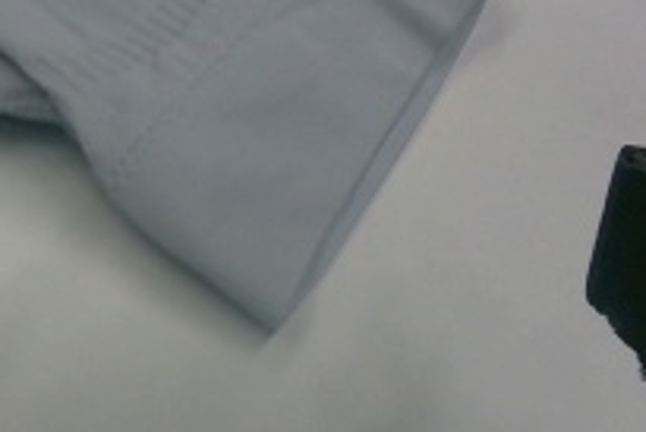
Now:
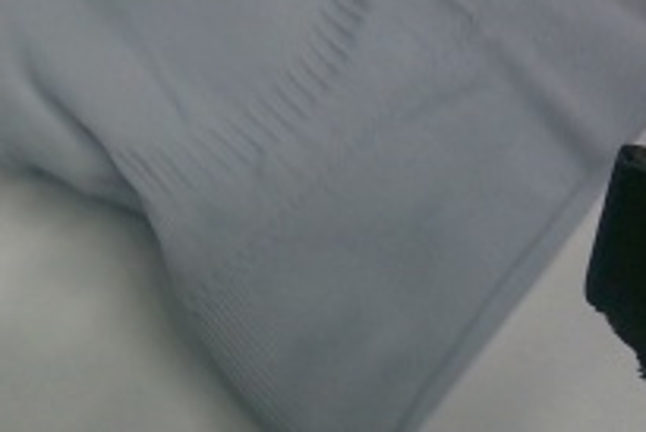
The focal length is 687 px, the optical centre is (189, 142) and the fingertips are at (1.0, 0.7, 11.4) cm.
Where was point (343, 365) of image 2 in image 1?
[256, 213]
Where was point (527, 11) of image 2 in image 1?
out of view
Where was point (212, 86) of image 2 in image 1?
[104, 11]
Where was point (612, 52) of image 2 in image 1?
out of view
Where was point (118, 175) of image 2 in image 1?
[28, 82]
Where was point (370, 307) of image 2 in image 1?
[271, 163]
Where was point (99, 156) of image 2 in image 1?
[8, 70]
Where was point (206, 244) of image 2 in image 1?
[117, 125]
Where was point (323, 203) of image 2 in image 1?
[215, 85]
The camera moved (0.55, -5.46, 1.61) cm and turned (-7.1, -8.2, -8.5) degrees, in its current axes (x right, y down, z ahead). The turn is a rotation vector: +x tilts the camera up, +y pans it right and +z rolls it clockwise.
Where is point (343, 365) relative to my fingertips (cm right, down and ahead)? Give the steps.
Match in image 1: (256, 213)
Lens distortion: small
Corrected for the turn = (256, 213) rotated by (7.1, 8.2, 8.5) degrees = (351, 145)
Disparity in y = 145 - 365 = -220 px
Pixels from centre = 145 - 142 = 3 px
Depth = (focal length * move down - pixels from centre * move ahead) / disparity = (687 * (-5.46) - 3 * 1.61) / (-220) = (-3751.02 - 4.83) / (-220) = -3755.85 / (-220) = 17.1 cm
Right of the camera = (x - centre x) * depth / focal length = (343 - 189) * 17.1 / 687 = 3.8 cm
Down from the camera = (y - centre y) * depth / focal length = (365 - 142) * 17.1 / 687 = 5.6 cm
From the fingertips = (right, down, depth) - fingertips = (3.8, 5.6, 17.1) - (1.0, 0.7, 11.4) = (2.8, 4.9, 5.7) cm
Between the fingers? no
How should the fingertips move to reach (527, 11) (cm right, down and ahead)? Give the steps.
Match in image 1: out of view, so can't triangulate
Depth by eye: about 21.2 cm
Right of the camera = (x - centre x) * depth / focal length = (527 - 189) * 21.2 / 687 = 10.4 cm
Down from the camera = (y - centre y) * depth / focal length = (11 - 142) * 21.2 / 687 = -4.0 cm
From the fingertips = (right, down, depth) - fingertips = (10.4, -4.0, 21.2) - (1.0, 0.7, 11.4) = (9.4, -4.7, 9.8) cm
Between the fingers? no
